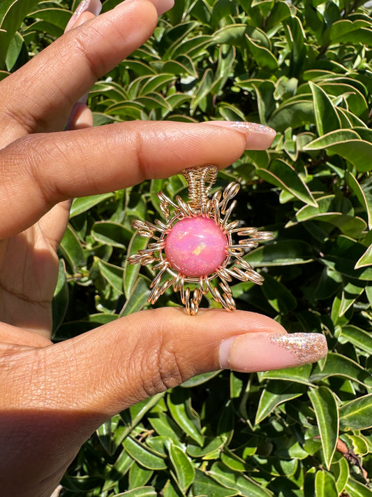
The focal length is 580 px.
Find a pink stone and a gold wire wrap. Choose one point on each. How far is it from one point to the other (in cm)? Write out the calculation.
Pink stone: pixel (195, 246), depth: about 17.1 cm
Gold wire wrap: pixel (221, 218), depth: about 18.7 cm
Difference in the image plane: about 1.2 cm
Depth difference = 18.7 - 17.1 = 1.6 cm
Distance = sqrt(difference in the image plane^2 + depth difference^2) = sqrt(1.2^2 + 1.6^2) = 2.0 cm
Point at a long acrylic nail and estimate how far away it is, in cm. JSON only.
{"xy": [271, 350], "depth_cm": 16.0}
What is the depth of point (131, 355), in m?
0.166
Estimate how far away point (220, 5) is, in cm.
25.0
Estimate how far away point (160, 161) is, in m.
0.192
